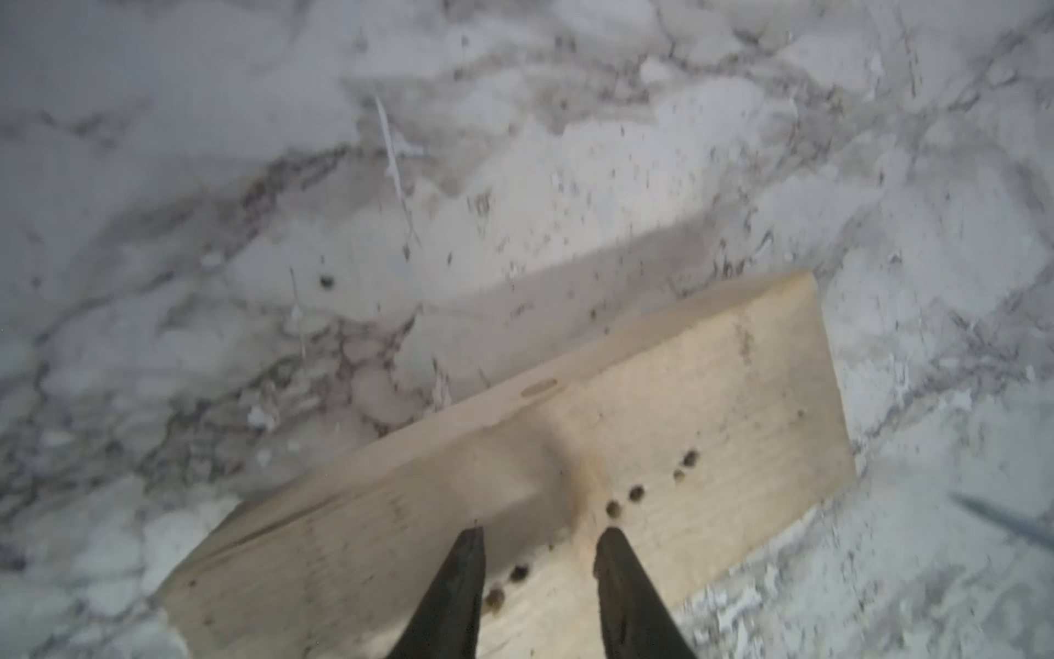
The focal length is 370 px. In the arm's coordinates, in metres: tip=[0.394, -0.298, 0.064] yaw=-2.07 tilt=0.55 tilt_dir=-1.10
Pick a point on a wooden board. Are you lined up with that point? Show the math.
Wooden board: at (305, 580)
Going straight down, the gripper lands at: (532, 543)
Offset right in the image: about -0.053 m
Offset up in the image: about -0.001 m
Image right, in the arm's axes = (cos(yaw), sin(yaw)) = (cos(-2.07), sin(-2.07)) = (-0.479, -0.878)
Image up, in the arm's axes = (-sin(yaw), cos(yaw)) = (0.878, -0.479)
Move = offset right * image right + offset up * image up = -0.053 * (-0.479, -0.878) + (-0.001) * (0.878, -0.479) = (0.025, 0.047) m
Target = tip + move = (0.394, -0.298) + (0.025, 0.047) = (0.419, -0.251) m
Distance to move = sqrt(0.025^2 + 0.047^2) = 0.053 m
Lined up (within 0.02 m)? 0.053 >= 0.02, so no
